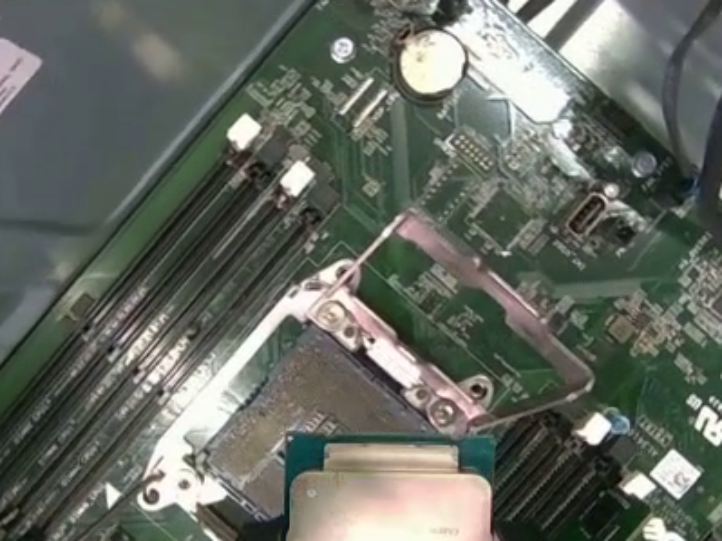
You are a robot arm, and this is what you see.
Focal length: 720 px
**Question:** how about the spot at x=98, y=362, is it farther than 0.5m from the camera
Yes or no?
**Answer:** No.

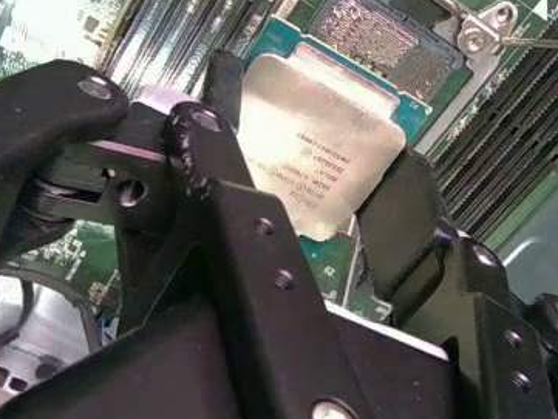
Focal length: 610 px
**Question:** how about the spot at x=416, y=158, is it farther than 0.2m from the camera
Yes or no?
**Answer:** No.

